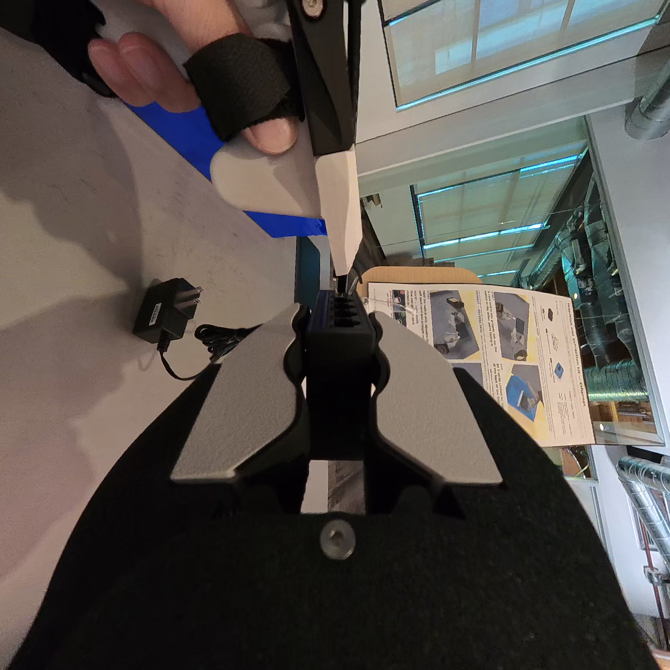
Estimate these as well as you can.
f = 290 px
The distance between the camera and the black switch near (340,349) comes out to ten centimetres.
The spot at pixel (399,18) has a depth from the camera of two hundred thirty centimetres.
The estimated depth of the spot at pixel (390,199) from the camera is four hundred twenty-five centimetres.
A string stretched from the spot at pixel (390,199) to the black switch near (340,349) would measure four hundred sixty-seven centimetres.
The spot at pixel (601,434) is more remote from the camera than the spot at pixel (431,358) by two hundred seventy-five centimetres.
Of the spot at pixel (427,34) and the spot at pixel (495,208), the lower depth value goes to the spot at pixel (427,34).
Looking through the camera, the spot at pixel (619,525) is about two hundred ninety-five centimetres away.
